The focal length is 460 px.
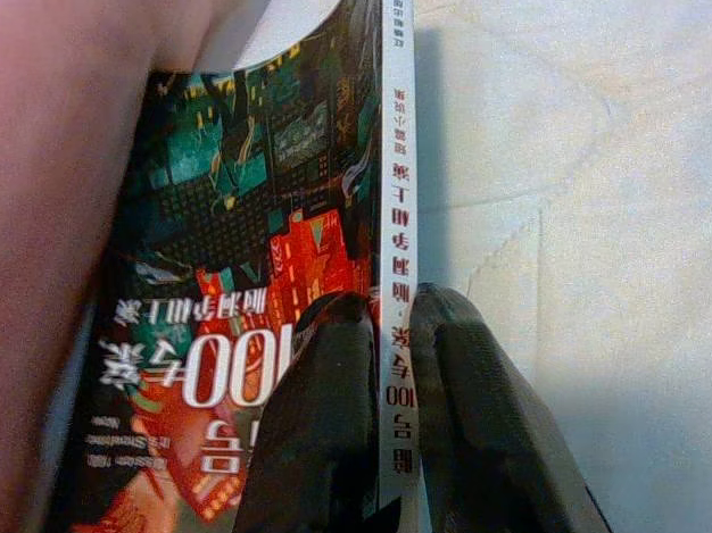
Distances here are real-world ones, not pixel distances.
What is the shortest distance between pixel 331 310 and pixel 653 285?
8.9 centimetres

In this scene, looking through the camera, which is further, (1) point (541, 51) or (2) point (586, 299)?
(1) point (541, 51)

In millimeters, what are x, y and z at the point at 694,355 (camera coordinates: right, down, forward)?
(79, 21, 109)

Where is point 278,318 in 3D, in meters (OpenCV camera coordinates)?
(-0.023, 0.016, 0.138)

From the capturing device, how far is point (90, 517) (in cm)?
12.7

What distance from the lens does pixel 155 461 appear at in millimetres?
129

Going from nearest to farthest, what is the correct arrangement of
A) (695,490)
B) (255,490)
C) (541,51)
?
(255,490), (695,490), (541,51)

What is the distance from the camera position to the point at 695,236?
0.392 feet

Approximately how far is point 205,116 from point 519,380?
0.154 m

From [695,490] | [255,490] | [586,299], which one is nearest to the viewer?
[255,490]

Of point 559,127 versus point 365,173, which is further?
point 559,127

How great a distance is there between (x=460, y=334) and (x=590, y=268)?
7.1cm

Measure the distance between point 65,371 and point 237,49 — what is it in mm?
137

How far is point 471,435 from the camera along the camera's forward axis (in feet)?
0.200

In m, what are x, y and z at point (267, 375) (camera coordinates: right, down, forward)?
(-0.025, 0.031, 0.133)

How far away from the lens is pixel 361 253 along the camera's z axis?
0.108m

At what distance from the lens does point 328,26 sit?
16.5 centimetres

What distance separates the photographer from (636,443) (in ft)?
0.346

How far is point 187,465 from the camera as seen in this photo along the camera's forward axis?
128mm

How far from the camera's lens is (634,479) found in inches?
4.05

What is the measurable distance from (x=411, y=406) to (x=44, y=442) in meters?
0.112

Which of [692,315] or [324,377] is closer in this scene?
[324,377]

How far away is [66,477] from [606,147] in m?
0.183
